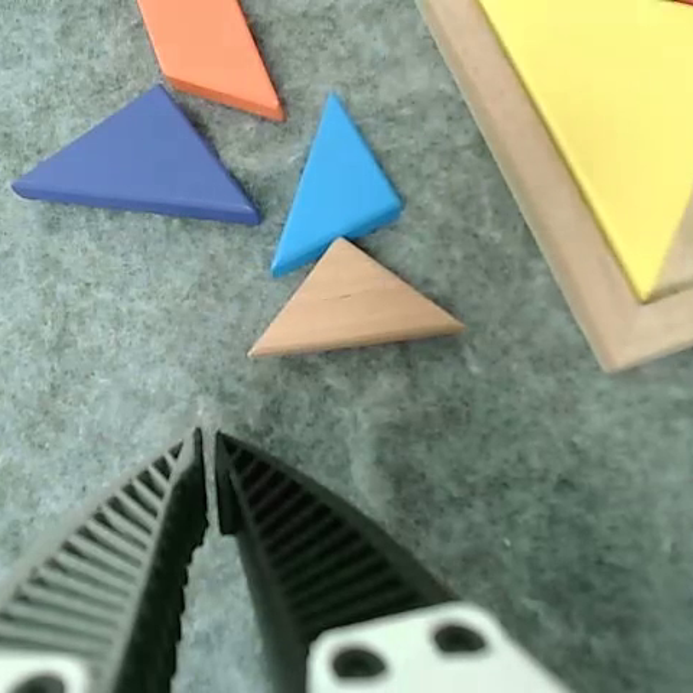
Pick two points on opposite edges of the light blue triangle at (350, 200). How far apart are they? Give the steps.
Real span: about 2.4 cm
Edges: (297, 182), (397, 216)
Span in pixels = sqrt((397 - 297)^2 + (216 - 182)^2) = 106 px
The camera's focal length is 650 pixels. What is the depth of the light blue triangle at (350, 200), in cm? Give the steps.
Distance = focal length * real span / span in pixels = 650 * 2.4 / 106 = 14.7 cm
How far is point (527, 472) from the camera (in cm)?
13.6
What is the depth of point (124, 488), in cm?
10.6
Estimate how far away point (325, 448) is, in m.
0.143
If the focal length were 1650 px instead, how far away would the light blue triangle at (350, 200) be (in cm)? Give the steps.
Distance = focal length * real span / span in pixels = 1650 * 2.4 / 106 = 37.4 cm
